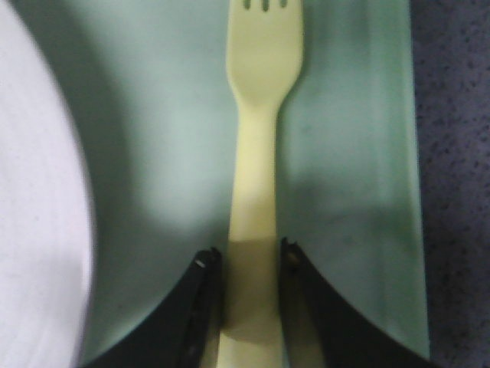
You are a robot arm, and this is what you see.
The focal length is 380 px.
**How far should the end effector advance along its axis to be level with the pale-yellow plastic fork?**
Approx. 3.2 cm

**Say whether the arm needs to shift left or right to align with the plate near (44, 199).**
Left

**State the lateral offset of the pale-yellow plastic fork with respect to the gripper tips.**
Right 0.4 cm

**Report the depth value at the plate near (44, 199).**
Approx. 12.5 cm

